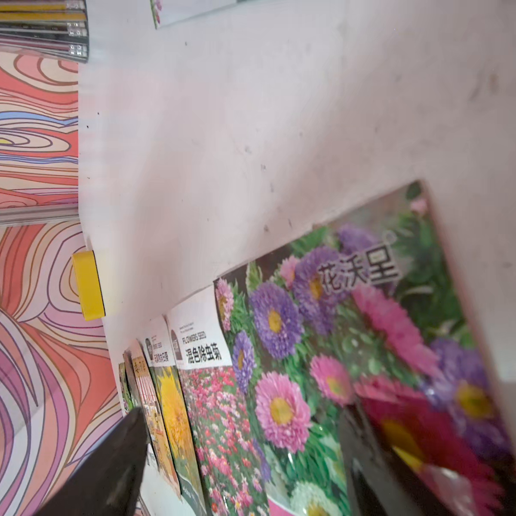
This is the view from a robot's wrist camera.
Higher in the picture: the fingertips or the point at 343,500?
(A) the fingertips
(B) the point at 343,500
(A) the fingertips
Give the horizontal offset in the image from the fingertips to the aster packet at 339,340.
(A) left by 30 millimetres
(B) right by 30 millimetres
(B) right by 30 millimetres
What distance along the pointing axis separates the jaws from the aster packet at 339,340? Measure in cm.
1.2 centimetres
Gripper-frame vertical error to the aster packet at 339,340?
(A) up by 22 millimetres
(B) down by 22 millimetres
(A) up by 22 millimetres
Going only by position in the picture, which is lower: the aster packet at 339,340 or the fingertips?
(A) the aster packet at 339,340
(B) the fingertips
(B) the fingertips
